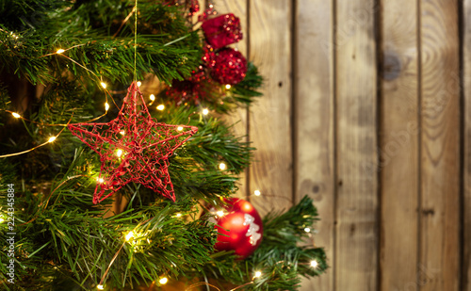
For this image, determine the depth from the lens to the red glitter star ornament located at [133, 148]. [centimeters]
41.7 cm.
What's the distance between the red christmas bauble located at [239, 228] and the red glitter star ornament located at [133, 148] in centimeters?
16.4 cm.
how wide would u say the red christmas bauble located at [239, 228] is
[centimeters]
6.8 cm.
